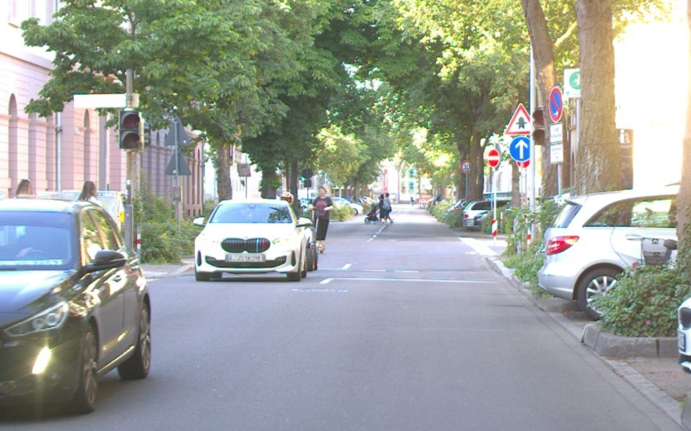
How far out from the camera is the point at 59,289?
13953 mm

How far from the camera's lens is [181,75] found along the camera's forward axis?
4570cm

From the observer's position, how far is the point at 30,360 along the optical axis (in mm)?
13337

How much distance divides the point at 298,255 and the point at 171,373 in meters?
18.0

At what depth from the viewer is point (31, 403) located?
13403mm

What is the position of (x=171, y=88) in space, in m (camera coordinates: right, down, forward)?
(-4.00, -2.91, 47.65)

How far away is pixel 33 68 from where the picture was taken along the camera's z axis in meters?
60.9

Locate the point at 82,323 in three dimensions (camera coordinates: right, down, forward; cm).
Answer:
(-173, 71, 1365)

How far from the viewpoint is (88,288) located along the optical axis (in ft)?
46.0

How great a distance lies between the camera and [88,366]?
13.6m

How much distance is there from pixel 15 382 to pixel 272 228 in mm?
21640

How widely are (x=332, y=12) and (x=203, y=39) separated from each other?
22426mm

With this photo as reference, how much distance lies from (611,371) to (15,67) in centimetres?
4299

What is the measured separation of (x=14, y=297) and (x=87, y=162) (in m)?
54.8

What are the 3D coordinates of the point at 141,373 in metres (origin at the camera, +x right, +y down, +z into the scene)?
(-1.63, 1.26, 16.53)

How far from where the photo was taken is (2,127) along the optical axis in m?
56.5

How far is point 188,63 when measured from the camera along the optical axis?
177 feet
